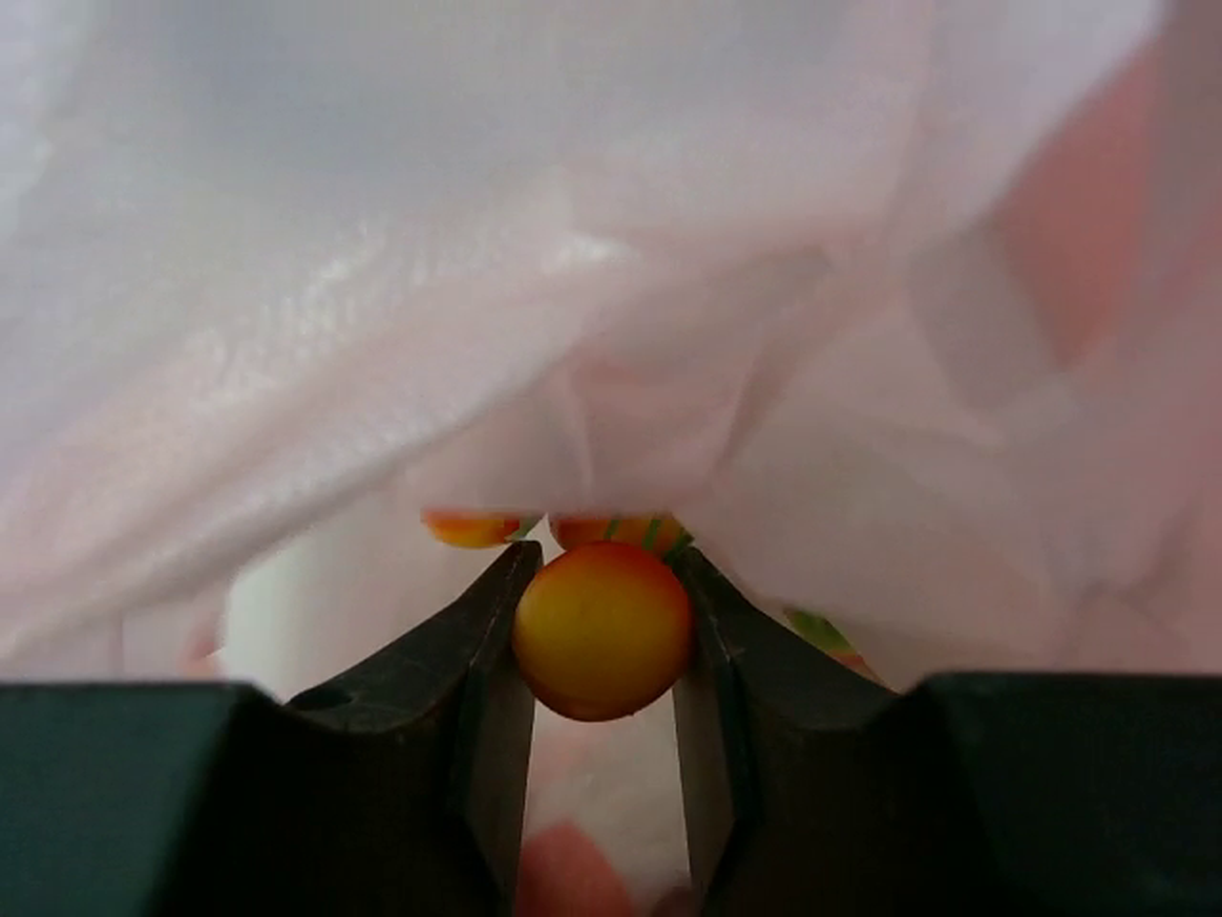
Input: Estimate the yellow-orange fruit at column 604, row 612's real width, not how big it looks in the image.
Output: 2.7 cm
Input: Tell me the distance between the camera and the yellow-orange fruit at column 604, row 612.
Output: 10.8 cm
